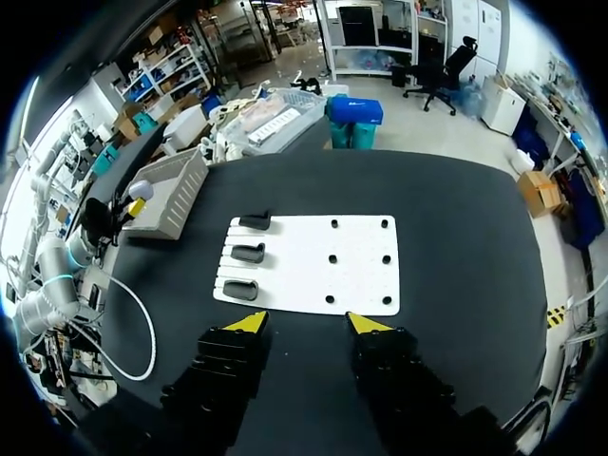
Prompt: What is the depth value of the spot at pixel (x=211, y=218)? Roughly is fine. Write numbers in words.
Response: sixteen inches

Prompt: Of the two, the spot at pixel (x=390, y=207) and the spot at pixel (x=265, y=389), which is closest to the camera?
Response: the spot at pixel (x=265, y=389)

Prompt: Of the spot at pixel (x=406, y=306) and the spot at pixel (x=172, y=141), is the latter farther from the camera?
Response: yep

